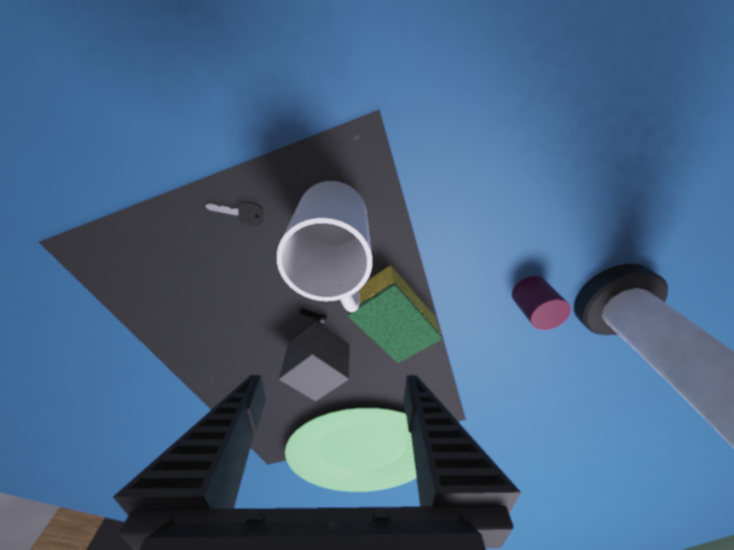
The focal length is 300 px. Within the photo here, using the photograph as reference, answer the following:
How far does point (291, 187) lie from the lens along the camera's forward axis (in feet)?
0.897

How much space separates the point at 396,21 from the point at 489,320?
0.311m

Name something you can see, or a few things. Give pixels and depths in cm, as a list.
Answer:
- cube (316, 362): 31.6 cm
- sponge (395, 316): 30.7 cm
- cylinder (540, 303): 30.2 cm
- key (242, 212): 28.0 cm
- bolt (313, 315): 34.2 cm
- mug (327, 246): 29.7 cm

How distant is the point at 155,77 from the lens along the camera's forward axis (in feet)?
0.746

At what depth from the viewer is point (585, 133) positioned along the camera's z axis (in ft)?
0.852

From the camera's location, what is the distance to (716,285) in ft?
1.158

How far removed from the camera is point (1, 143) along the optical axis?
247 mm

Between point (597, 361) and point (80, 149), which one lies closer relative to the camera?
point (80, 149)

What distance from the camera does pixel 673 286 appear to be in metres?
0.351

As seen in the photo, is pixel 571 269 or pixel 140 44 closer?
pixel 140 44

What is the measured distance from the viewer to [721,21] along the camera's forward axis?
0.730 ft

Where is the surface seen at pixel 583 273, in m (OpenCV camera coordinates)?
(0.243, -0.002, 0.337)

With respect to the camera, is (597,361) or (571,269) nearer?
(571,269)

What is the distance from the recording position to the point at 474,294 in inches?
13.65

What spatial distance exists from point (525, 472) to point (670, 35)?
2.169 feet

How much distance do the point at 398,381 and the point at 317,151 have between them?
314 millimetres

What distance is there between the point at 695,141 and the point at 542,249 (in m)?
0.149

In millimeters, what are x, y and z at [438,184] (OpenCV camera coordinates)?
(67, -84, 278)
